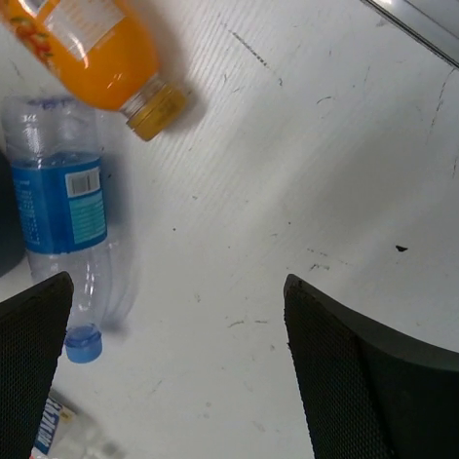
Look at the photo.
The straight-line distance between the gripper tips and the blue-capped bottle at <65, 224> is 15.1 cm.
